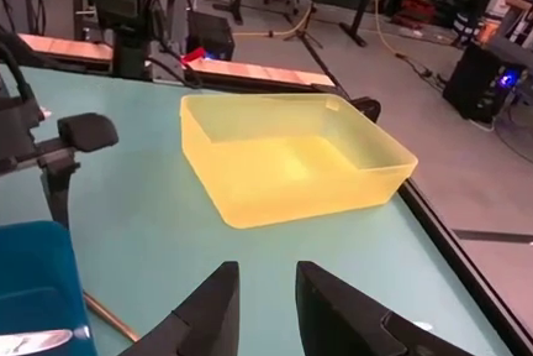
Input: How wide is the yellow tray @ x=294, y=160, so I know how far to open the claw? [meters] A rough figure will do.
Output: 0.28 m
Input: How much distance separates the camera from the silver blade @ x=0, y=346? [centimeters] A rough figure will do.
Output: Roughly 28 cm from the viewpoint.
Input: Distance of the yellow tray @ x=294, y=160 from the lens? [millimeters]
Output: It's 559 mm away.
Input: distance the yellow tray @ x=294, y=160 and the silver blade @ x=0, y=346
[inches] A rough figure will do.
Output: Around 16 in, point to point.
